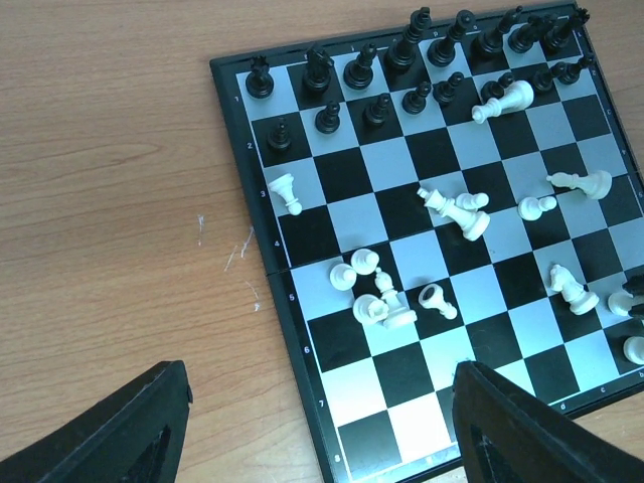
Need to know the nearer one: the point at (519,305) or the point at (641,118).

the point at (519,305)

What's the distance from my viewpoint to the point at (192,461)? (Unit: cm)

22.7 cm

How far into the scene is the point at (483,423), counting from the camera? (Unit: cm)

7.5 cm

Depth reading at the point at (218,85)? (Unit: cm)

24.8 cm

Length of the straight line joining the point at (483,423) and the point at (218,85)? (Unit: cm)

23.9 cm

